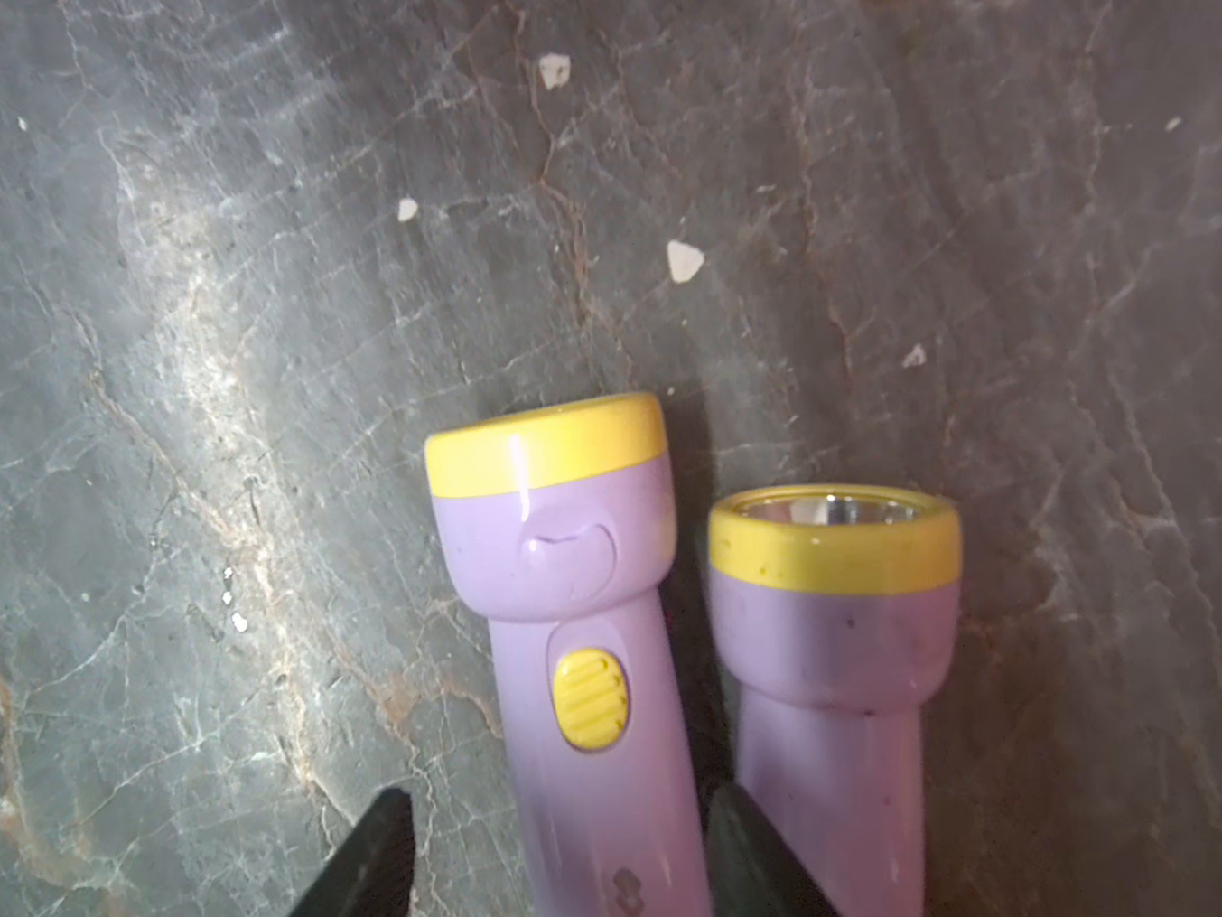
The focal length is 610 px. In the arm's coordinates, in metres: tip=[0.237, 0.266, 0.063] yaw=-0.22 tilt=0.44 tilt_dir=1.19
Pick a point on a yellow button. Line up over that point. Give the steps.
Yellow button: pixel (577, 669)
Going straight down, the gripper lands at: (550, 788)
Gap right in the image ~ 0.005 m
Gap up in the image ~ 0.021 m
Image right, in the arm's axes = (cos(yaw), sin(yaw)) = (cos(-0.22), sin(-0.22)) = (0.976, -0.218)
Image up, in the arm's axes = (-sin(yaw), cos(yaw)) = (0.218, 0.976)
Move = gap right * image right + gap up * image up = 0.005 * (0.976, -0.218) + 0.021 * (0.218, 0.976) = (0.009, 0.019) m
New position = tip + move = (0.237, 0.266) + (0.009, 0.019) = (0.246, 0.285) m
Length of the move = sqrt(0.009**2 + 0.019**2) = 0.021 m
Lined up to begin with (within 0.02 m)? 0.021 >= 0.02, so no
